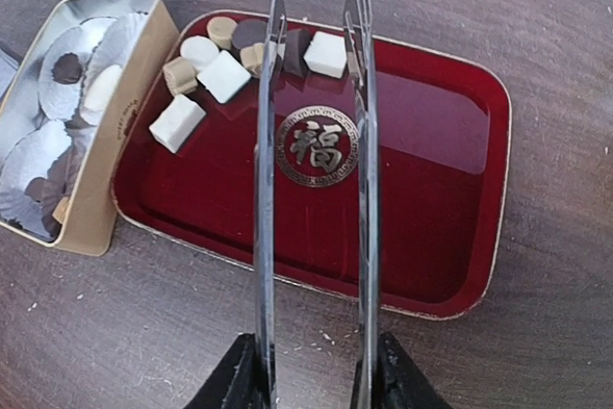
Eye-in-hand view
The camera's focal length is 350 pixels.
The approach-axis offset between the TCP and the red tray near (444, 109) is 0.161 m.
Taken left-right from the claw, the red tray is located 0.090 m to the right.
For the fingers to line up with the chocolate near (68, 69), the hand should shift 0.206 m to the left.
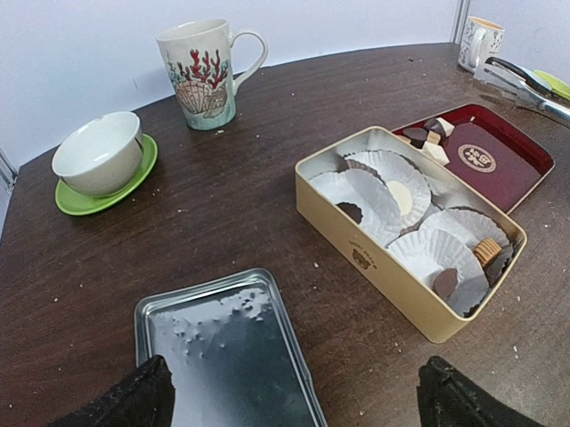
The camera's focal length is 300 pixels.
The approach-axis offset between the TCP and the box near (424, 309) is 0.088 m.
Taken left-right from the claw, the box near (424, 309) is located 0.091 m to the right.
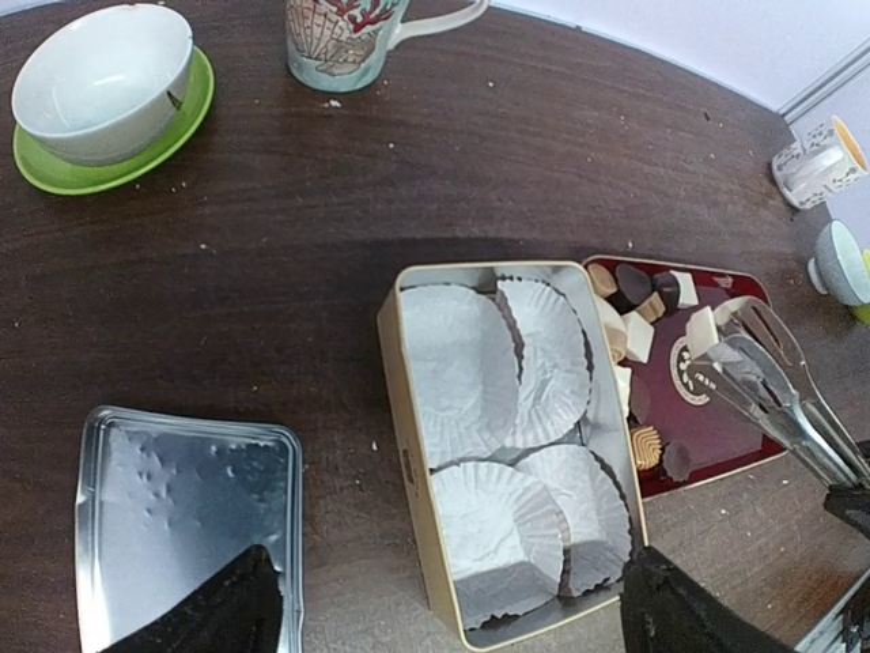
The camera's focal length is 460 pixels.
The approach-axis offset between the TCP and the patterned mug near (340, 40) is 0.240 m.
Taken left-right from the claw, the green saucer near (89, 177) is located 0.224 m to the left.
